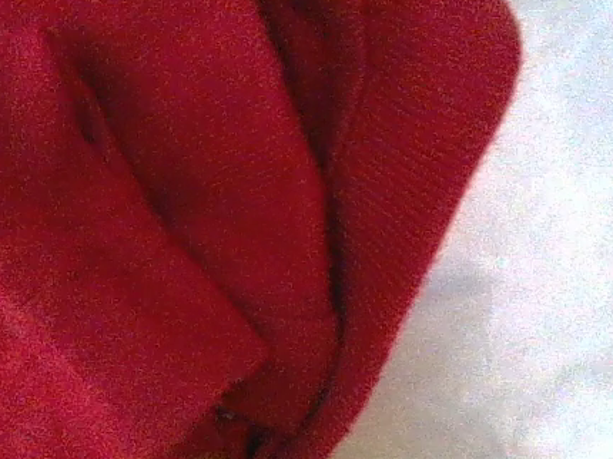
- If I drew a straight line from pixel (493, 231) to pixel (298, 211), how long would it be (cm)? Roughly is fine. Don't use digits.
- Three centimetres.
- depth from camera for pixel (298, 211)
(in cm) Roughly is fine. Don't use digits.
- Eight centimetres.
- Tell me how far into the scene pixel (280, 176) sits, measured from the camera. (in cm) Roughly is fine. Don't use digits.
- Eight centimetres.
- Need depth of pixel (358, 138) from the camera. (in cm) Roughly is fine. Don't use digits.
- Eight centimetres.
